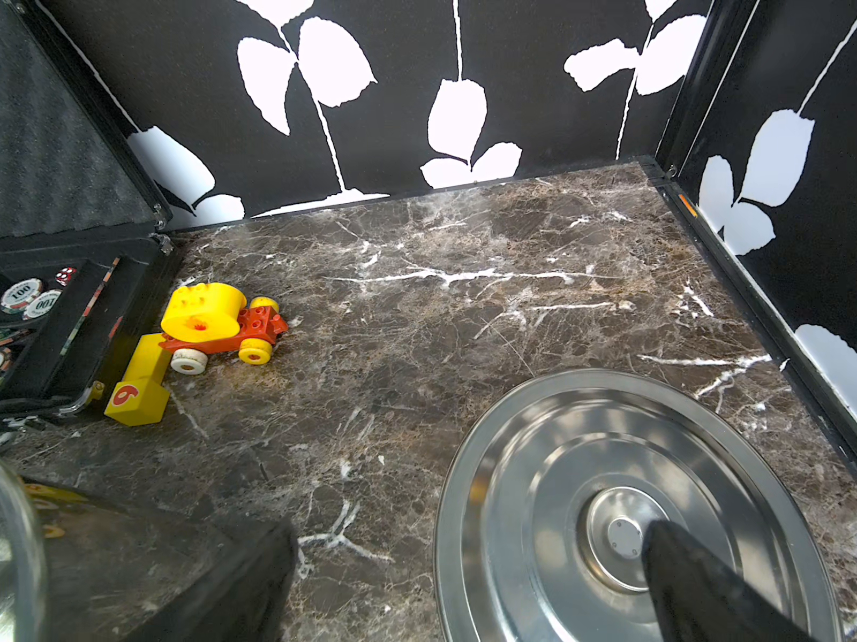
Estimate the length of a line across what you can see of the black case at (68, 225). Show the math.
Real size ~ 32.1 cm
Edge pixels: (68, 40), (68, 419)
Size in pixels = 419 - 40 = 379 px
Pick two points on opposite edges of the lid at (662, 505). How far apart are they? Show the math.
Real size ~ 26.2 cm
Edge pixels: (441, 504), (795, 506)
Size in pixels = sqrt((795 - 441)**2 + (506 - 504)**2) = 354 px
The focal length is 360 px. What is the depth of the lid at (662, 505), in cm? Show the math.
Depth = focal length * real size / size in pixels = 360 * 26.2 / 354 = 26.6 cm
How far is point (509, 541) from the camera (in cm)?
25.6
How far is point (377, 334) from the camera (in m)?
0.370
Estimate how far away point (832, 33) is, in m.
0.322
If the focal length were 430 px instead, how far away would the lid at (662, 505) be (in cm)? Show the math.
Depth = focal length * real size / size in pixels = 430 * 26.2 / 354 = 31.8 cm
